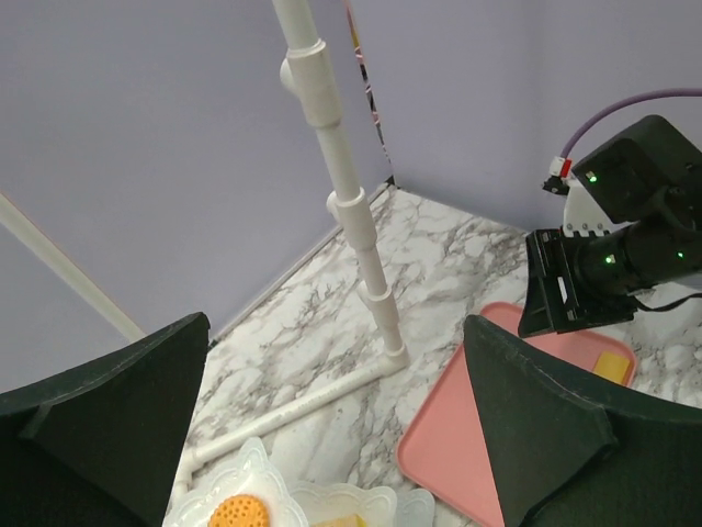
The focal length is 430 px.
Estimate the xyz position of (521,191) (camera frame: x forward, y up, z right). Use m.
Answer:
(0.788, 0.142, 0.307)

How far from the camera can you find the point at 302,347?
0.744 meters

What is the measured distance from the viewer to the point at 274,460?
617mm

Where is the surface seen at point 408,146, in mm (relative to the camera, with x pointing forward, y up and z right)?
(921, 262, 116)

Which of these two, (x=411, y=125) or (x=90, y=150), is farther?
(x=411, y=125)

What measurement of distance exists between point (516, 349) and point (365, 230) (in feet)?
1.201

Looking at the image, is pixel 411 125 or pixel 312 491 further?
pixel 411 125

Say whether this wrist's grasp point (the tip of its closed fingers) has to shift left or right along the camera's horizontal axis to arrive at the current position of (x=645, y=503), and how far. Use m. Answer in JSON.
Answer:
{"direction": "right", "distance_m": 0.048}

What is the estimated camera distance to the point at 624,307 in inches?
16.35

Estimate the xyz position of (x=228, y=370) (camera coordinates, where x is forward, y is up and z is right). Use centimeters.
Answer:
(75.2, -17.8, -22.1)

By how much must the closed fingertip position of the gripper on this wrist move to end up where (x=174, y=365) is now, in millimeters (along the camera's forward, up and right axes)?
(-29, -8, -44)

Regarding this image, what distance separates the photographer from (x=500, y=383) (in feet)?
0.368

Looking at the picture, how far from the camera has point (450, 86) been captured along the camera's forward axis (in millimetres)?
739

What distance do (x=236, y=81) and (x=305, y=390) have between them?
0.501 metres

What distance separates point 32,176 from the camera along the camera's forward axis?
1.743ft

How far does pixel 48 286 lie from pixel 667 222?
28.19 inches

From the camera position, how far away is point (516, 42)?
610 millimetres

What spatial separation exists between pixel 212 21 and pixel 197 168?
0.214 metres

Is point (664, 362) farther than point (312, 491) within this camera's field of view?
Yes

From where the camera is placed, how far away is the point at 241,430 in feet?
2.084

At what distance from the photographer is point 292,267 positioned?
35.09 inches

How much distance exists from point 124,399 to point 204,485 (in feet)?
0.969

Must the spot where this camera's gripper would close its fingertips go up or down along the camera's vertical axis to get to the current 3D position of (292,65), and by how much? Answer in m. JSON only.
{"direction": "up", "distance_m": 0.184}

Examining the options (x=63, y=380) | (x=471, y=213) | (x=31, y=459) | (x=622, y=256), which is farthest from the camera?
(x=471, y=213)

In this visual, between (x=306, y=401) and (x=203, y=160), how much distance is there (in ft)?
1.342

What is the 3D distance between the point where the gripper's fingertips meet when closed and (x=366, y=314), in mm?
611

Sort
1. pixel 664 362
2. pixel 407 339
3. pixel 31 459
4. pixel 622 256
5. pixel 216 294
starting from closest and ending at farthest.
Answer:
pixel 31 459 < pixel 622 256 < pixel 664 362 < pixel 407 339 < pixel 216 294
